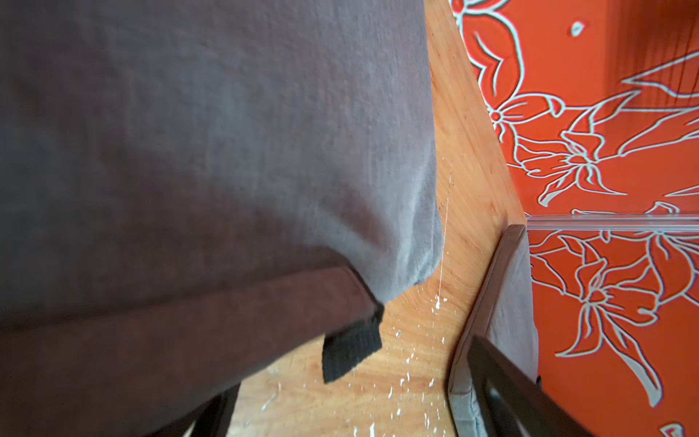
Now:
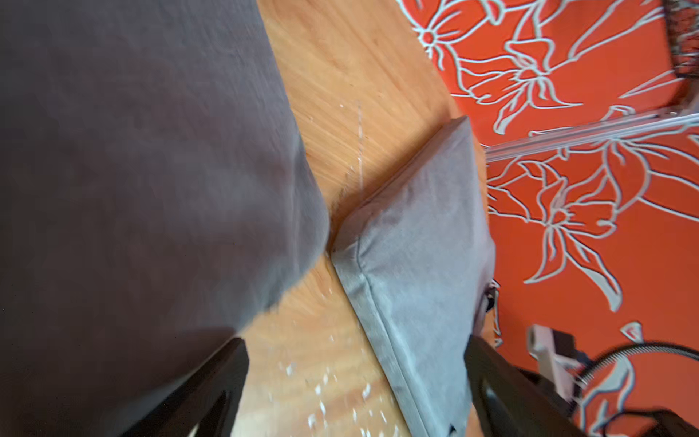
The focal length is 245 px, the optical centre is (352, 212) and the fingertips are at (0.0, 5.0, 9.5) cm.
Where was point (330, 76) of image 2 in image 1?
[439, 137]
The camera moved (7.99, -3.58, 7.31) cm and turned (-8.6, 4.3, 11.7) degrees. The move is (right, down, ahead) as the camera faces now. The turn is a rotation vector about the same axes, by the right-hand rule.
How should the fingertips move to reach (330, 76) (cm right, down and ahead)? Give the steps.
Match in image 1: (439, 137)
Lens distortion: small
Without the rotation = (439, 137) rotated by (8.6, -4.3, -11.7) degrees = (402, 82)
Shift in x = 402 - 330 = 72 px
Pixels from centre = 402 - 352 = 50 px
Depth = (focal length * move right - pixels from centre * move ahead) / shift = (245 * 7.99 - 50 * 7.31) / 72 = (1957.55 - 365.5) / 72 = 1592.05 / 72 = 22.1 cm
Right of the camera ≈ -2.0 cm
Down from the camera ≈ -11.5 cm
From the fingertips = (right, down, depth) - fingertips = (-2.0, -11.5, 22.1) - (0.0, 5.0, 9.5) = (-2.0, -16.5, 12.6) cm
Would closing now pinch that exact spot? no
